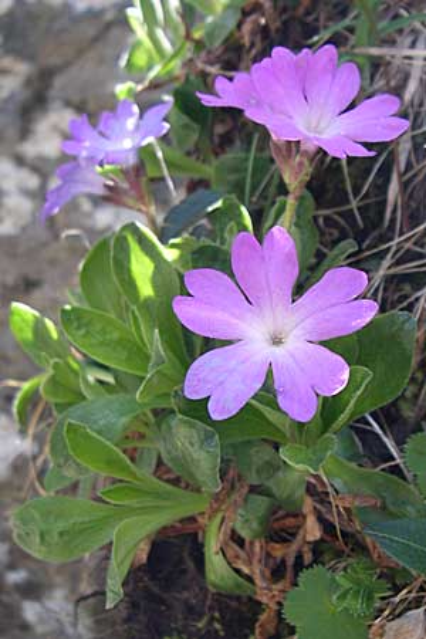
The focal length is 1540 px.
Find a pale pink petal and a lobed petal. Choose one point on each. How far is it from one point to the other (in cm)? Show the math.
Pale pink petal: pixel (337, 321), depth ≈ 18.7 cm
Lobed petal: pixel (266, 269), depth ≈ 19.3 cm
Gap in the image plane ≈ 1.1 cm
Depth gap = 19.3 − 18.7 = 0.6 cm
Total distance = √(gap in the image plane² + depth gap²) = √(1.1² + 0.6²) = 1.3 cm
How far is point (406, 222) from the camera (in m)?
0.234
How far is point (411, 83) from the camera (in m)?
0.240
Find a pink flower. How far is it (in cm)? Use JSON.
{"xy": [310, 101], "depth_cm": 20.9}
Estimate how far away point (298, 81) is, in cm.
20.8
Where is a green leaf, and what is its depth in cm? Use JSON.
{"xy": [149, 284], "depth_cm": 22.4}
